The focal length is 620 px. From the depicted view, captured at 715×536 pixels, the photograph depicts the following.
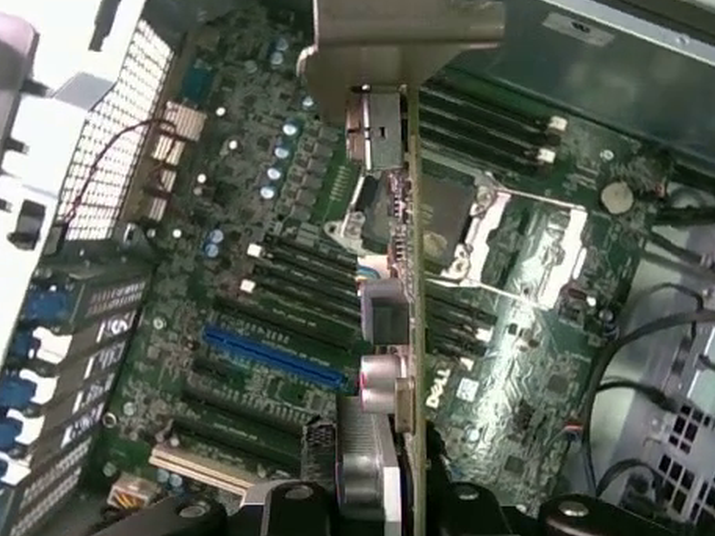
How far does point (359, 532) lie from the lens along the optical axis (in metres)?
0.11

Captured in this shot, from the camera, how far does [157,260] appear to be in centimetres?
38.5

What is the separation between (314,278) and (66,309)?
15.2 centimetres

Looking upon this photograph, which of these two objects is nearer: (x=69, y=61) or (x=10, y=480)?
(x=69, y=61)

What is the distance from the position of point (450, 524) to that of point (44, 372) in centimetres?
24.1

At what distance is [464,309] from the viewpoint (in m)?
0.39

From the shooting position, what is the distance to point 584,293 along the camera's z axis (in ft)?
1.23

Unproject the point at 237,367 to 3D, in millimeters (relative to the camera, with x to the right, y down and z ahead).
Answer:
(-76, 63, 389)

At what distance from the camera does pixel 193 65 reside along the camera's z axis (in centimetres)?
37.0

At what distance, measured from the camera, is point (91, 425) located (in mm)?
370

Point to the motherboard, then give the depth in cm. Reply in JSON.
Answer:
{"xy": [235, 270], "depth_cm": 38.5}

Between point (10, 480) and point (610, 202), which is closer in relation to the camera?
point (10, 480)

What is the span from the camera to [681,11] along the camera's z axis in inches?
9.31

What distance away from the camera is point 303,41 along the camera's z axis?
37.9 centimetres

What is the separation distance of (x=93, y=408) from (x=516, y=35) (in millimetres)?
312

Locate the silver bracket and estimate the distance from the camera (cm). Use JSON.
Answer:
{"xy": [394, 11], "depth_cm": 9.4}

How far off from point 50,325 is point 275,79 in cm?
19.8

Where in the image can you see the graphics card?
[391,191]

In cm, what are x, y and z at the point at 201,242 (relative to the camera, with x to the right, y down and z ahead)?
(-9.8, -1.6, 38.5)

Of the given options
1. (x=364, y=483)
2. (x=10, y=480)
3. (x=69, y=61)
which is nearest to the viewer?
(x=364, y=483)
